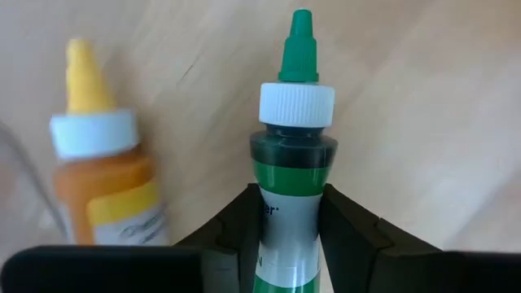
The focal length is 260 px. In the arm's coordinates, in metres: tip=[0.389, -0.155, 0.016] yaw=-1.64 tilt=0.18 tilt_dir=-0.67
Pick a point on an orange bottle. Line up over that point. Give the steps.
Orange bottle: at (110, 191)
Going straight down, the gripper lands at: (287, 195)
Offset right in the image: about -0.064 m
Offset up in the image: about 0.010 m
Image right, in the arm's axes = (cos(yaw), sin(yaw)) = (cos(-1.64), sin(-1.64)) = (-0.069, -0.998)
Image up, in the arm's axes = (-sin(yaw), cos(yaw)) = (0.998, -0.069)
Move = offset right * image right + offset up * image up = -0.064 * (-0.069, -0.998) + 0.010 * (0.998, -0.069) = (0.014, 0.063) m
New position = tip + move = (0.389, -0.155) + (0.014, 0.063) = (0.403, -0.092) m
Length of the move = sqrt(0.014^2 + 0.063^2) = 0.065 m
Lined up before the move (within 0.02 m)? 0.065 >= 0.02, so no
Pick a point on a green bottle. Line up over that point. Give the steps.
Green bottle: at (291, 195)
Going straight down, the gripper lands at: (287, 195)
Offset right in the image: about -0.003 m
Offset up in the image: about 0.008 m
Image right, in the arm's axes = (cos(yaw), sin(yaw)) = (cos(-1.64), sin(-1.64)) = (-0.069, -0.998)
Image up, in the arm's axes = (-sin(yaw), cos(yaw)) = (0.998, -0.069)
Move = offset right * image right + offset up * image up = -0.003 * (-0.069, -0.998) + 0.008 * (0.998, -0.069) = (0.008, 0.002) m
New position = tip + move = (0.389, -0.155) + (0.008, 0.002) = (0.397, -0.153) m
Length of the move = sqrt(0.008^2 + 0.002^2) = 0.008 m
Lined up before the move (within 0.02 m)? 0.008 < 0.02, so yes
